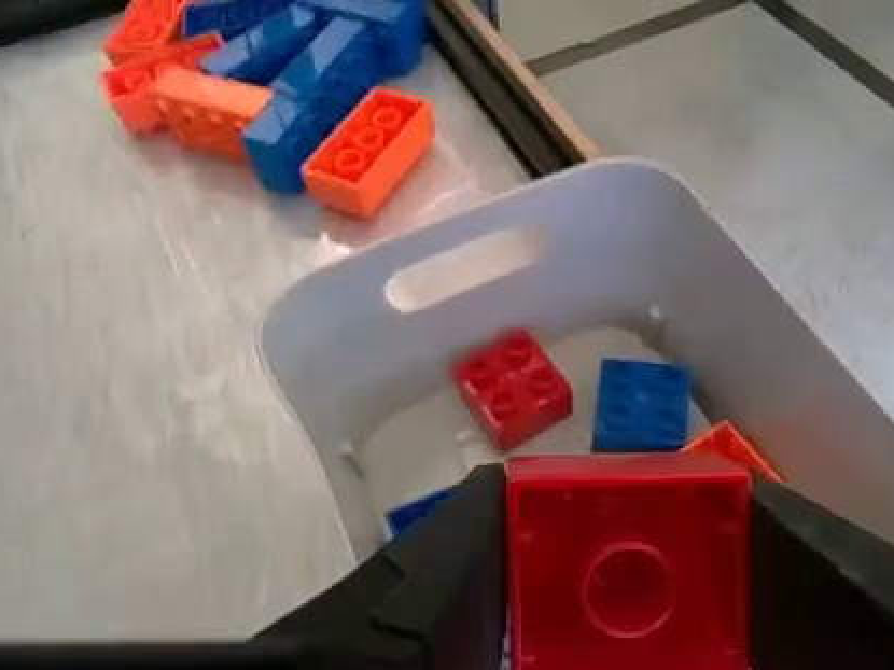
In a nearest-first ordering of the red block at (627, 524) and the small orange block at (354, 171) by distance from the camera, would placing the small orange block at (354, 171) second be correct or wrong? Correct
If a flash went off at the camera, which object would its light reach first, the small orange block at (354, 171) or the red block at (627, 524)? The red block
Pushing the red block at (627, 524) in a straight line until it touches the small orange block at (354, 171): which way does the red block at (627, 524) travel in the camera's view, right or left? Left
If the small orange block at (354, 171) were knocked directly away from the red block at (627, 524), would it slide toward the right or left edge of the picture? Left
